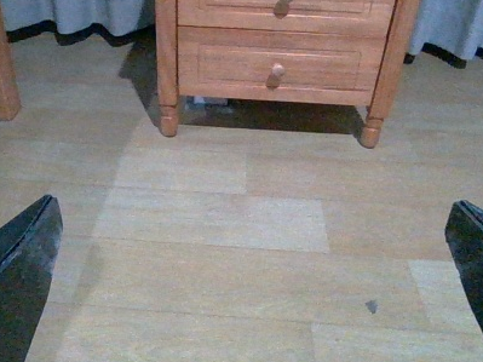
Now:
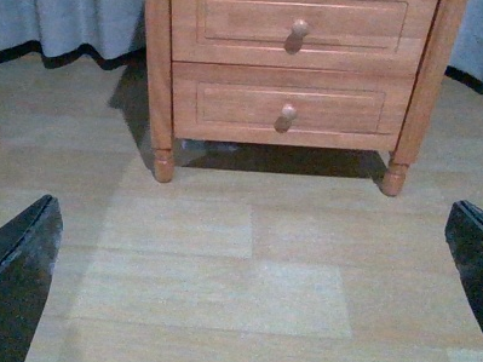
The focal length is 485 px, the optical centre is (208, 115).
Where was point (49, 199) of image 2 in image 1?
on the gripper
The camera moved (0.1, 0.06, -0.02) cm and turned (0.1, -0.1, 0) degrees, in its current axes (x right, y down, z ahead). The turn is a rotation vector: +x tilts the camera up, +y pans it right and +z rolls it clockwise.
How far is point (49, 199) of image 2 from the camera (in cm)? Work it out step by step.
In image 1: it moves with the camera, so can't triangulate
Depth ~ 9.9 cm
